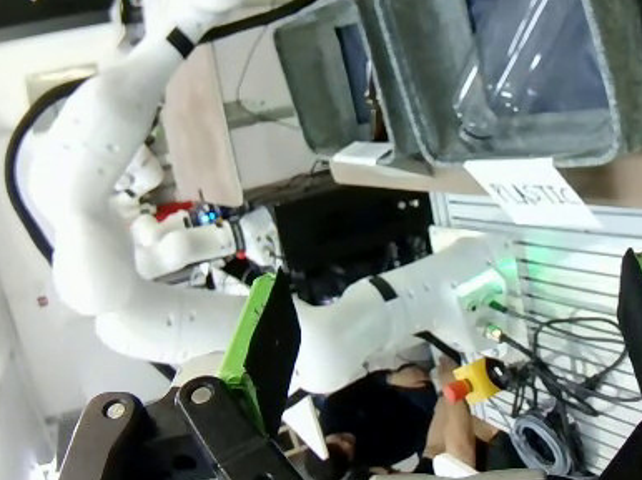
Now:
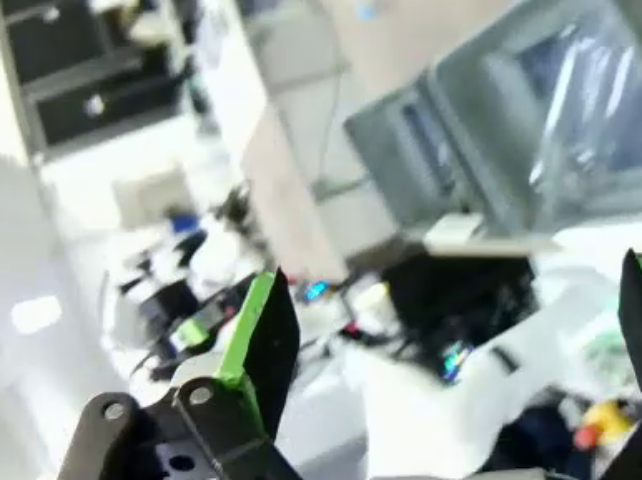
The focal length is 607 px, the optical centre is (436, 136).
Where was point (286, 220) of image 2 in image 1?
[195, 137]
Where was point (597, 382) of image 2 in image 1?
[472, 336]
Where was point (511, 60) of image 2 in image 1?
out of view
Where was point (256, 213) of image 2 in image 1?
[164, 128]
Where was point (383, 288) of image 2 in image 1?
[278, 220]
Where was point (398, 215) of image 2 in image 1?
[308, 134]
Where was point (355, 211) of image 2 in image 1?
[262, 146]
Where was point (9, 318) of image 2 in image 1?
out of view
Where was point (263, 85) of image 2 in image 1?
out of view
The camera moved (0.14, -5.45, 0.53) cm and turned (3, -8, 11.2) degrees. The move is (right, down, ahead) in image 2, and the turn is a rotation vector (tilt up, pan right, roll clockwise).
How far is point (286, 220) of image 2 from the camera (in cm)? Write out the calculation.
In image 1: (195, 137)
Lens distortion: too large to triangulate
Depth by eye ~ 220.7 cm
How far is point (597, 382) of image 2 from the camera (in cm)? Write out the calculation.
In image 1: (472, 336)
Lens distortion: too large to triangulate
Depth by eye ~ 90.6 cm
